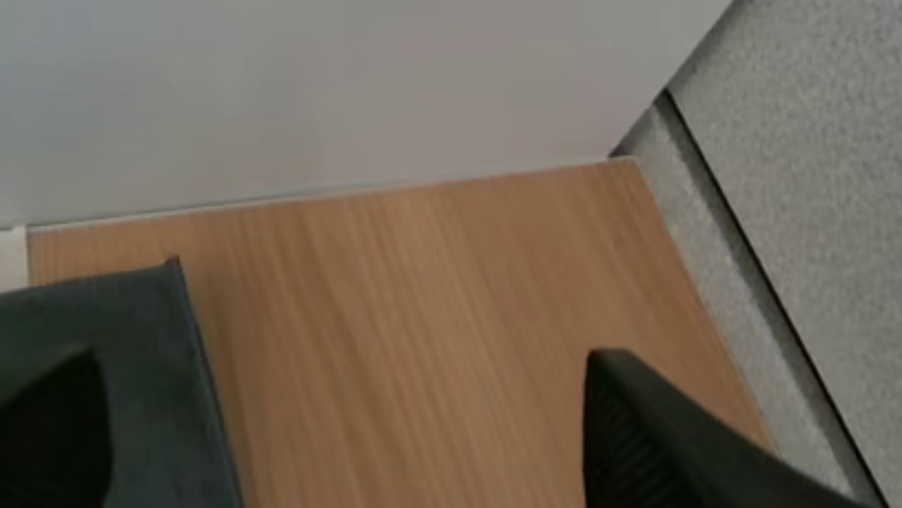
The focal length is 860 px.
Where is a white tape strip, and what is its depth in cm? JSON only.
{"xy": [5, 245], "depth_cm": 27.8}
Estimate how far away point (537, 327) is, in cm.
33.7
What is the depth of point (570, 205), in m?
0.372
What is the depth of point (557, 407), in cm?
32.1
